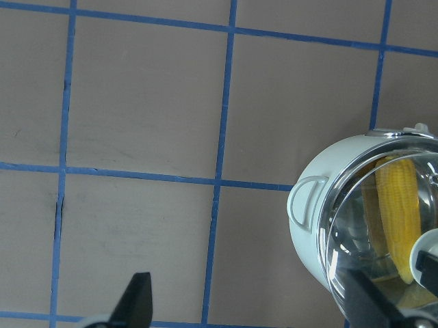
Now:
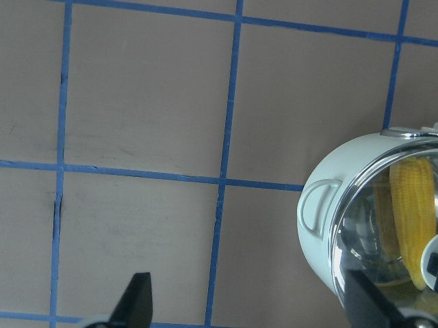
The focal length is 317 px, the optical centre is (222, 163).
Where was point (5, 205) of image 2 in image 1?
[8, 206]
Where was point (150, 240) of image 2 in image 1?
[149, 239]
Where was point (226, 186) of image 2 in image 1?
[221, 187]
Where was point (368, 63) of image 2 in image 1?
[353, 70]
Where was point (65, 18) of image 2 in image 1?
[69, 29]
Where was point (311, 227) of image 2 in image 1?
[301, 222]
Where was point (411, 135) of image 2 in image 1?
[393, 134]
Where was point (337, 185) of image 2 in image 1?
[323, 181]
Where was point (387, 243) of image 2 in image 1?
[376, 240]
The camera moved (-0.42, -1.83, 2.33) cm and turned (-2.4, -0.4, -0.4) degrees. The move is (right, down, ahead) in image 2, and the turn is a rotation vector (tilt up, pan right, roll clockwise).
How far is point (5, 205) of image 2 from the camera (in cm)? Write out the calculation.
Match in image 1: (8, 206)
Lens distortion: small
With the camera's turn undone = (8, 206) rotated by (2.4, 0.4, 0.4) degrees = (12, 191)
Parallax in y = 191 - 205 = -14 px
Pixels from centre = 191 - 163 = 28 px
Depth = (focal length × move down - pixels from centre × move ahead) / parallax = (317 × (-1.83) - 28 × 2.33) / (-14) = (-580.11 - 65.24) / (-14) = -645.35 / (-14) = 46.1 cm
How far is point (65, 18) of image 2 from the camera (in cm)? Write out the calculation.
Match in image 1: (69, 29)
Lens distortion: small
With the camera's turn undone = (69, 29) rotated by (2.4, 0.4, 0.4) degrees = (70, 12)
Parallax in y = 12 - 18 = -6 px, too small to triangulate
Depth by eye ≈ 44.5 cm
